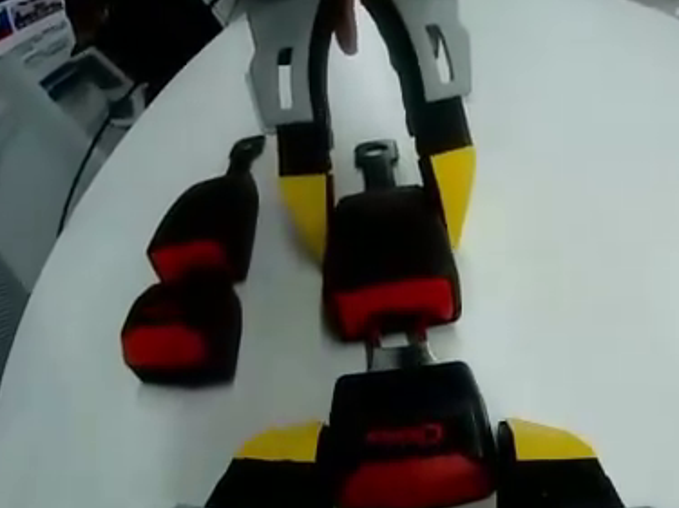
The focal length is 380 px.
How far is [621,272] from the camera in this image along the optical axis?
15.1cm

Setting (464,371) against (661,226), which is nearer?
(464,371)

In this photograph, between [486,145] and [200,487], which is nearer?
[200,487]

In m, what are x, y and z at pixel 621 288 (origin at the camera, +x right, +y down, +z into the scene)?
(0.132, 0.016, 0.144)

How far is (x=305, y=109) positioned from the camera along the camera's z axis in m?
0.154

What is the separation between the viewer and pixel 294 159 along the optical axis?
16.2 centimetres

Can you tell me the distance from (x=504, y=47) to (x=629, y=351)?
1.346 feet

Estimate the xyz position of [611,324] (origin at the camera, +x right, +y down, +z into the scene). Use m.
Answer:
(0.116, 0.031, 0.134)

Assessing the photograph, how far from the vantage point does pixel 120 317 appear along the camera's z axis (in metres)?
0.198

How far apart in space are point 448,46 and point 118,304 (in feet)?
0.737

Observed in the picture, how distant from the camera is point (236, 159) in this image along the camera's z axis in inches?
10.97

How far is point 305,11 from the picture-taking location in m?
0.137

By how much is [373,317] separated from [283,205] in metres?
0.117

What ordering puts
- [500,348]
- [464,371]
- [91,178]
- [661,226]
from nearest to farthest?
[464,371] < [500,348] < [661,226] < [91,178]

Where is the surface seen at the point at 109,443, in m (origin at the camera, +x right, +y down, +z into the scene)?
(-0.113, 0.087, 0.141)

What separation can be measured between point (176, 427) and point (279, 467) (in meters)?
0.087

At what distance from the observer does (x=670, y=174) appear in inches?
7.57

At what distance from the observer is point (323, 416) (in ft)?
0.450

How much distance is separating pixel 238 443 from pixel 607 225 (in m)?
0.213

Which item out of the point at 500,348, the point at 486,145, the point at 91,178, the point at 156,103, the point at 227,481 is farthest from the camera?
the point at 156,103

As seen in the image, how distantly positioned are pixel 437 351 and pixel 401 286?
0.033 m

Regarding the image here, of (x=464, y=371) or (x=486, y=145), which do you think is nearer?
(x=464, y=371)

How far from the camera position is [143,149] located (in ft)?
1.208
